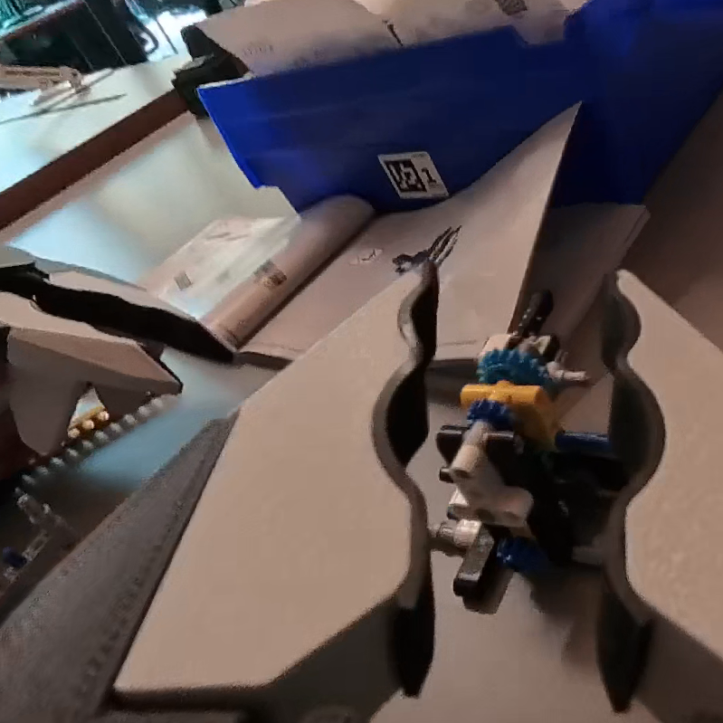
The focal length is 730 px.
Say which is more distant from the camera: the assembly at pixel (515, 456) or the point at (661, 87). point at (661, 87)
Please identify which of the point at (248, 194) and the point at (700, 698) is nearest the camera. point at (700, 698)
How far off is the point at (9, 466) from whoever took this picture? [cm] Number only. 39
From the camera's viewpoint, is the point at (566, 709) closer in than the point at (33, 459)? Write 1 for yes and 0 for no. 1
